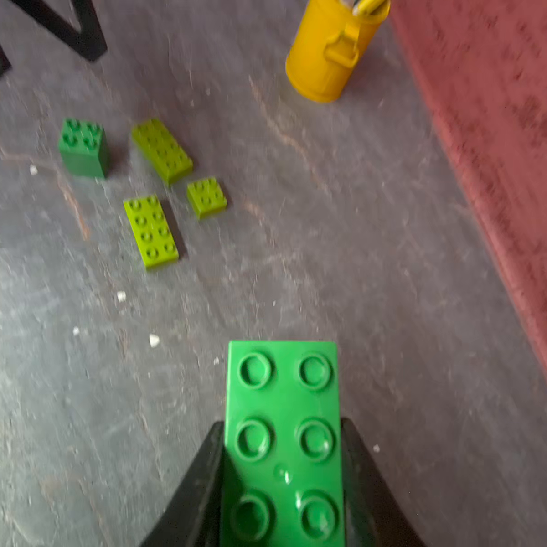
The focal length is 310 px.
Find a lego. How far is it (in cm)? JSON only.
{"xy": [284, 483], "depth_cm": 7.7}
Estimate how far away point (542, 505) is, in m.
0.35
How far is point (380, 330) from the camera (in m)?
0.36
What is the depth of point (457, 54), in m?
0.49
